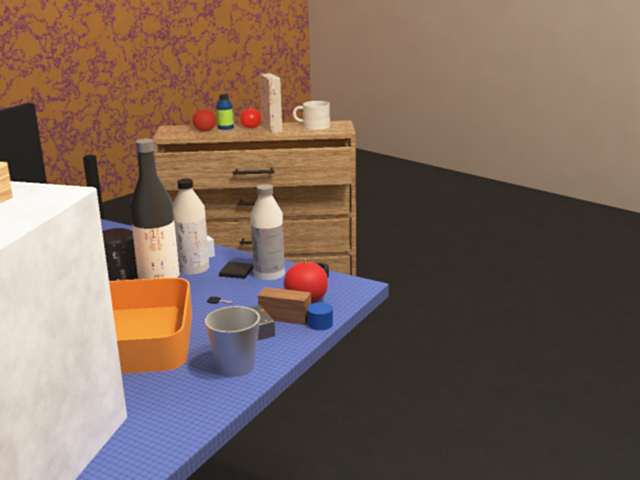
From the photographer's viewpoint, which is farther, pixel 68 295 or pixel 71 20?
pixel 71 20

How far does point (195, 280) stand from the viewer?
62.47 inches

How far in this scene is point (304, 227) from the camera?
2.684m

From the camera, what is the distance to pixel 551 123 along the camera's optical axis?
396.8 cm

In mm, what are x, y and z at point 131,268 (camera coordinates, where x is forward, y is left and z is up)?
(1528, 357, -54)

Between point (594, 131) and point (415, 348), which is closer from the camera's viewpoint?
point (415, 348)

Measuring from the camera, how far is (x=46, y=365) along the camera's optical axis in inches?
37.65

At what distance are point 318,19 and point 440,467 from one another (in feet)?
10.854

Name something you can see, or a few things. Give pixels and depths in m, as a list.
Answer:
- cylinder (320, 316): 1.379 m

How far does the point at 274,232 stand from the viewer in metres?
1.547

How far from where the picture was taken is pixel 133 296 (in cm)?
146.3

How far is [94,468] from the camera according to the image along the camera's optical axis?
1.060 m

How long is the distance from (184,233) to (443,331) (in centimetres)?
143.2

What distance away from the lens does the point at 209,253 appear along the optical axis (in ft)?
5.533

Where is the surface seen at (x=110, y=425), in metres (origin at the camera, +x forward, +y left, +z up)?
(1.119, 0.291, -0.257)

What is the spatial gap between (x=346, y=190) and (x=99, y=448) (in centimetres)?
165.3

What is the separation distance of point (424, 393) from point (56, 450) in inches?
62.85

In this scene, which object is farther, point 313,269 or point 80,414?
point 313,269
